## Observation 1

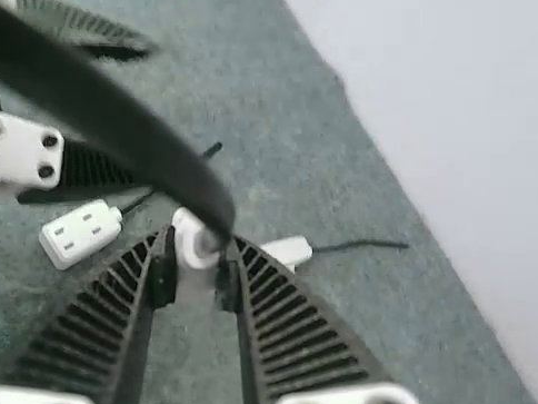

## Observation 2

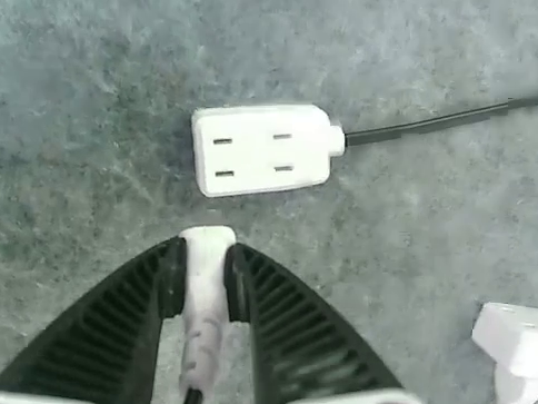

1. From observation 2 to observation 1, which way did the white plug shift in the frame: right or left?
left
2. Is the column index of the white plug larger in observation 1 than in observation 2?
no
